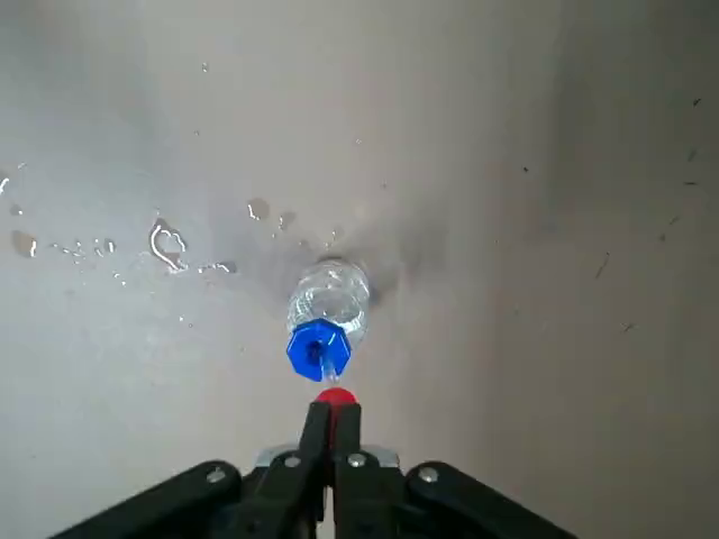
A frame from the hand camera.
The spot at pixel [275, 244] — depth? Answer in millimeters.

About 338 millimeters.

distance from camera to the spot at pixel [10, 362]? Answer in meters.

Roughly 0.377 meters.

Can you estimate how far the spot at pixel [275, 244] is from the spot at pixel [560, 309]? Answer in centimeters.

That's roughly 23.0 centimeters.

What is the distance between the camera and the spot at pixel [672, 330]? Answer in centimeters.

The depth is 34.5 centimeters.

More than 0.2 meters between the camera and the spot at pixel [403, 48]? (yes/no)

Yes.

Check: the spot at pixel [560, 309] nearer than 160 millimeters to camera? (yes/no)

No.

